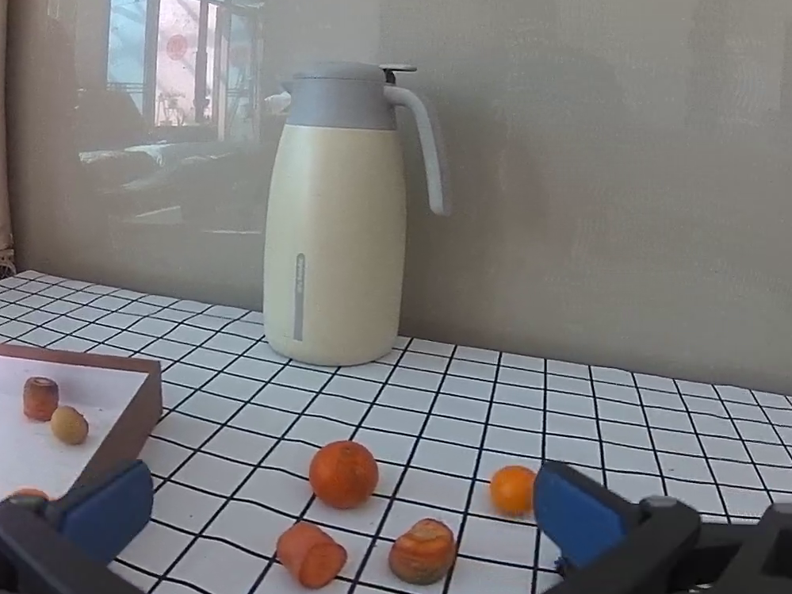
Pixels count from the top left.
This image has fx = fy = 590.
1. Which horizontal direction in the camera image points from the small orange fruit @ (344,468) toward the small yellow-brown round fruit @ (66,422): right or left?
left
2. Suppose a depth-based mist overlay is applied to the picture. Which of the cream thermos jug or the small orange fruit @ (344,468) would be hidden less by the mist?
the small orange fruit
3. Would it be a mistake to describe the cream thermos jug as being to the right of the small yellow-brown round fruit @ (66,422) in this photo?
no
